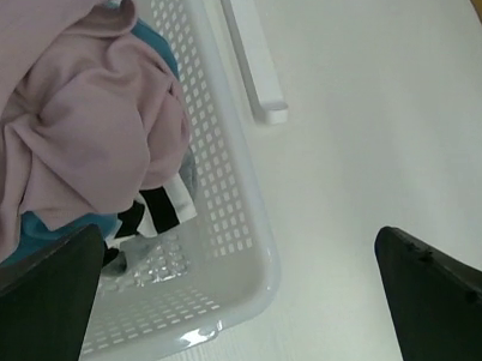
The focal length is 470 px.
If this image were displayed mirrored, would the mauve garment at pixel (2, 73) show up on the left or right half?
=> Right.
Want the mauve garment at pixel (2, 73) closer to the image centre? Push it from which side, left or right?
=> Left.
